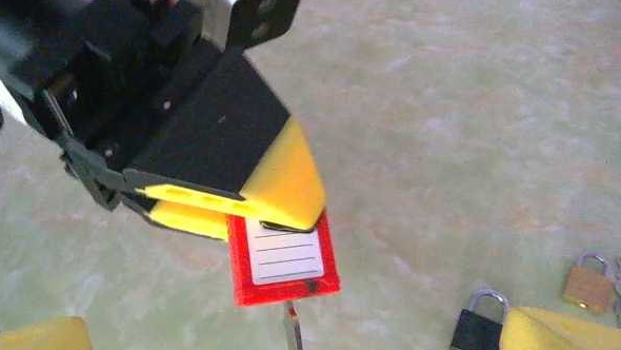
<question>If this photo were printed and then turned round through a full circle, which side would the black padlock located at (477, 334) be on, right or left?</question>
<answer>right</answer>
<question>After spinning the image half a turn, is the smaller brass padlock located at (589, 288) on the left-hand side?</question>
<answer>yes</answer>
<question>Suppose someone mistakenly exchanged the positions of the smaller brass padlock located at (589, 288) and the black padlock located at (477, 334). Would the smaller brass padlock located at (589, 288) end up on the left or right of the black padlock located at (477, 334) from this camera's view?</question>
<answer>left</answer>
